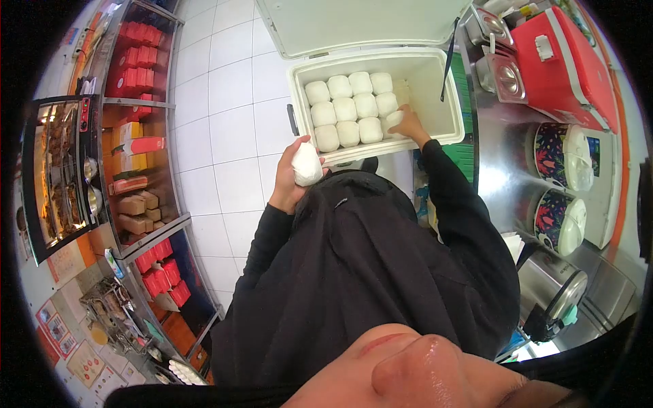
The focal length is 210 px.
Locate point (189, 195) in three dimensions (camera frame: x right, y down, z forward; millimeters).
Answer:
(-1274, -127, 1524)

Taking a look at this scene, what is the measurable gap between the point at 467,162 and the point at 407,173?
1.501 ft

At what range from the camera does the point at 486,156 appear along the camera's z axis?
0.551 meters

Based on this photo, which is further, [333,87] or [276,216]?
[333,87]

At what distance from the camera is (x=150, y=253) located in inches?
47.39

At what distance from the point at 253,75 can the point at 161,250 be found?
1.629 m

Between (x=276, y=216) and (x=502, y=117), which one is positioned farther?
(x=502, y=117)

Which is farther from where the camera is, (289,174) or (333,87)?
(333,87)

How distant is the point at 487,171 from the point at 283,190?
0.646 m

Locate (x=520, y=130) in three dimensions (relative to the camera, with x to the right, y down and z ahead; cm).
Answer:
(75.3, -32.4, 54.1)

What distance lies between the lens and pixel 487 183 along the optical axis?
0.571 metres

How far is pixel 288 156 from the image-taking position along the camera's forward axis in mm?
372

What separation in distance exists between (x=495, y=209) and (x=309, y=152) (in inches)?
26.39

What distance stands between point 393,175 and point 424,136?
985mm

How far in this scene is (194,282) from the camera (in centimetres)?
159.7

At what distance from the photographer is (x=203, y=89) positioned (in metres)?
1.221

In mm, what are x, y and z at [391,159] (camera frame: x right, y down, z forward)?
(400, -358, 1410)

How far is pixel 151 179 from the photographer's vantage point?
4.556ft

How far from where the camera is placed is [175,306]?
1.450 m

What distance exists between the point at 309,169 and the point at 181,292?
2019 mm

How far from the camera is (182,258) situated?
1.525m
